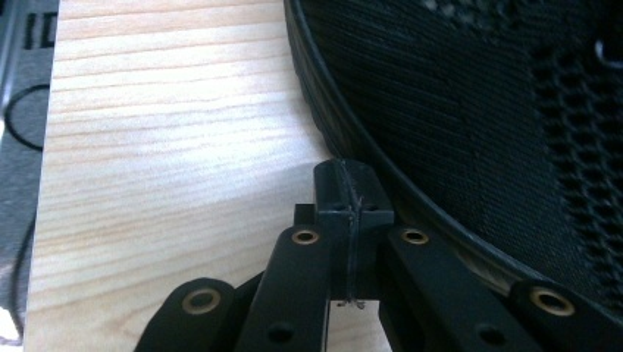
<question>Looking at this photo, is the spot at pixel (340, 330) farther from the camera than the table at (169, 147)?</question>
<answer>no</answer>
